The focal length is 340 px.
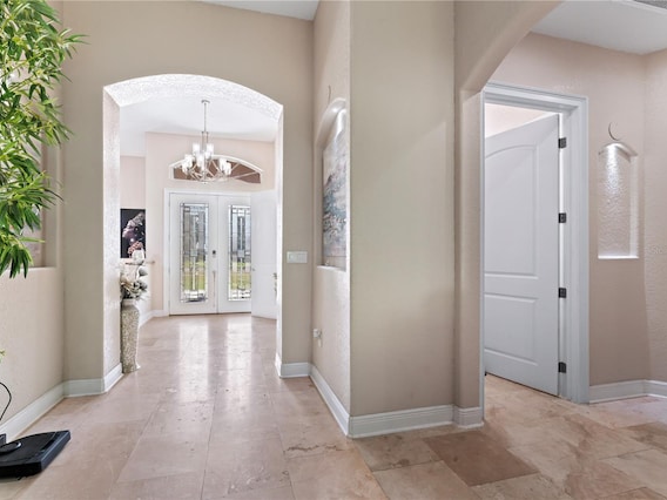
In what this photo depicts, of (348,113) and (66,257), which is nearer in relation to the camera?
(348,113)

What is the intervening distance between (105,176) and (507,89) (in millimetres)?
3506

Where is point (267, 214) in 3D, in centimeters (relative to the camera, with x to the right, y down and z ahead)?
(-126, -68, 625)

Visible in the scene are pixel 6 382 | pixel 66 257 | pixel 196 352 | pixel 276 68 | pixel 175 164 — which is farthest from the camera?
pixel 175 164

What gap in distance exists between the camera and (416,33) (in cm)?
238

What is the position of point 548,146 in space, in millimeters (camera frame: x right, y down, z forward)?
(1883, -913, 3047)

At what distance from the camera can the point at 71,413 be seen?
2.43 meters

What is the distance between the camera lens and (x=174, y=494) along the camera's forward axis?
163 cm

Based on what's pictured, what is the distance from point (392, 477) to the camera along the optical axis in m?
1.82

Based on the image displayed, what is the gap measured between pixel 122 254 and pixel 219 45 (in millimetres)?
5243

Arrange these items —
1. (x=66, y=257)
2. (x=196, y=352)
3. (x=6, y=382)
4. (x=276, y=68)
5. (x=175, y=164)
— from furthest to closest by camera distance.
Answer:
(x=175, y=164) → (x=196, y=352) → (x=276, y=68) → (x=66, y=257) → (x=6, y=382)

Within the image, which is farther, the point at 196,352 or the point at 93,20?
the point at 196,352

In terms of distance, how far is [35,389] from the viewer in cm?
235

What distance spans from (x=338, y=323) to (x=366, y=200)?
0.93 meters

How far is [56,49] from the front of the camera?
4.66 feet

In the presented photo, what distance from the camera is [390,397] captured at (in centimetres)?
230

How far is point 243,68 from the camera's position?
3.21 metres

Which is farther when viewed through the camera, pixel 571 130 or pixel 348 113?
pixel 571 130

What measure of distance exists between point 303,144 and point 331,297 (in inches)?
63.0

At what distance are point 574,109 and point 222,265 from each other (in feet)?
18.8

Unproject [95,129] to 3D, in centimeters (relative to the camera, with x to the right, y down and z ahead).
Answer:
(-207, -105, 282)

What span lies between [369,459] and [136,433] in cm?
153

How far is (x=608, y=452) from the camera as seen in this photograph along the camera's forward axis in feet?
7.03
